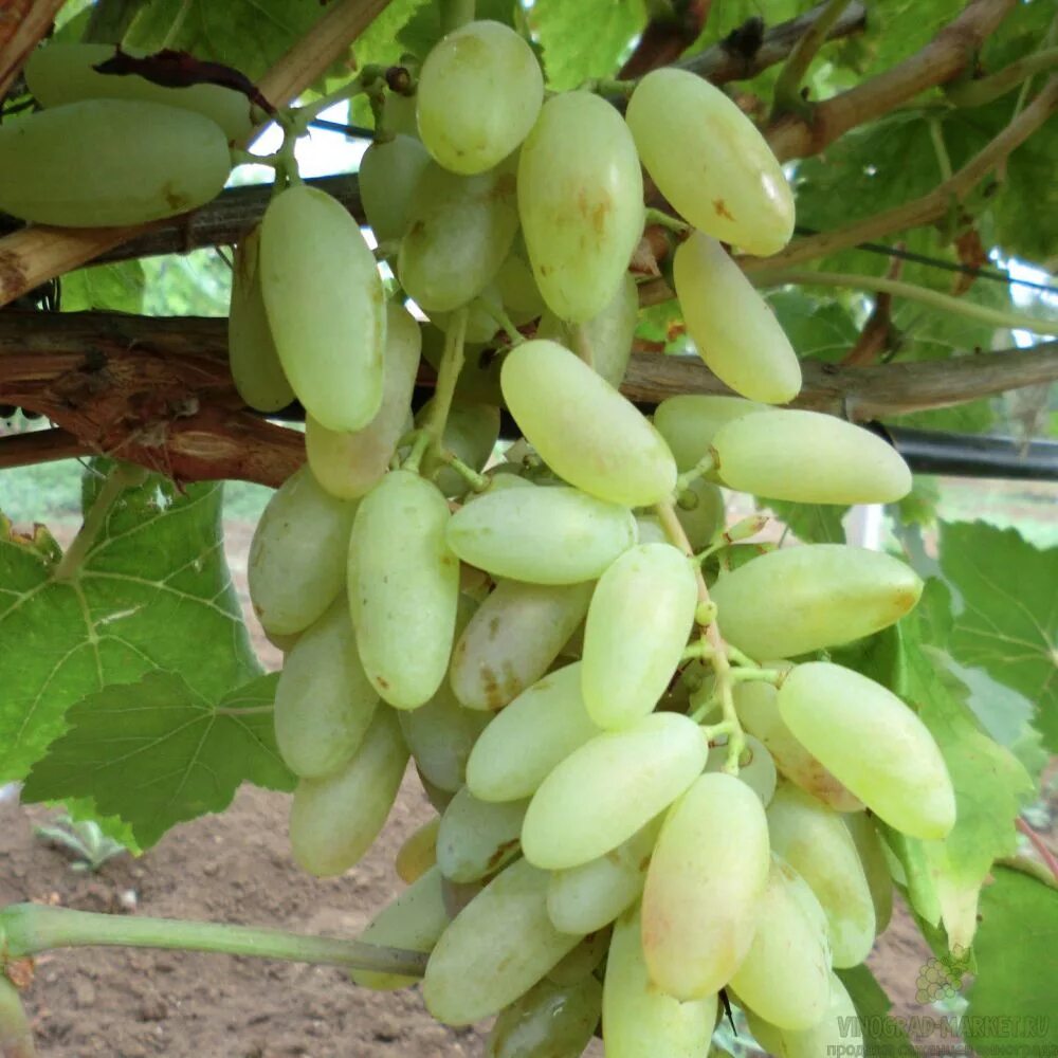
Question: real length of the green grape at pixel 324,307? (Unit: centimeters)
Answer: Looks like 3.7cm.

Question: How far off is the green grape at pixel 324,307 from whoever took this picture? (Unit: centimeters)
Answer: About 24.4cm from the camera.

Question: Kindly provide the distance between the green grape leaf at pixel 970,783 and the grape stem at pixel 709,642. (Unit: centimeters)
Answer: Best guess: 7.4cm.

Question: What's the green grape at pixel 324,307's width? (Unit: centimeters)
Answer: 1.7cm, roughly.

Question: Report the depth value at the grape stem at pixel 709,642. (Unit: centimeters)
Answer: About 24.9cm.

